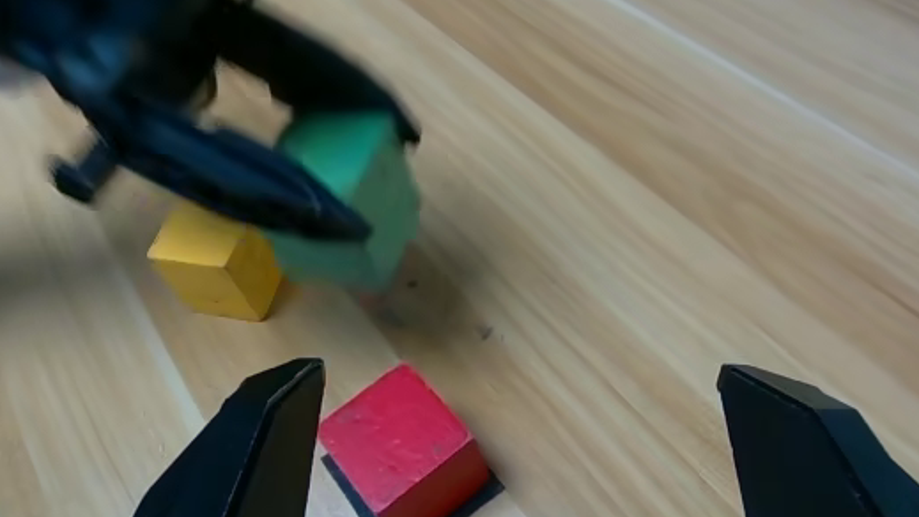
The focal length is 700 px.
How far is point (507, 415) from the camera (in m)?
0.270
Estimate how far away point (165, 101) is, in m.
0.213
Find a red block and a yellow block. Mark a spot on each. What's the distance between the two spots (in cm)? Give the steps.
Red block: pixel (408, 452), depth ~ 22.8 cm
Yellow block: pixel (216, 261), depth ~ 27.9 cm
Difference in the image plane ~ 10.6 cm
Depth difference = 27.9 - 22.8 = 5.1 cm
Total distance = sqrt(difference in the image plane**2 + depth difference**2) = sqrt(10.6**2 + 5.1**2) = 11.8 cm
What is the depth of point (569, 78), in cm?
36.9
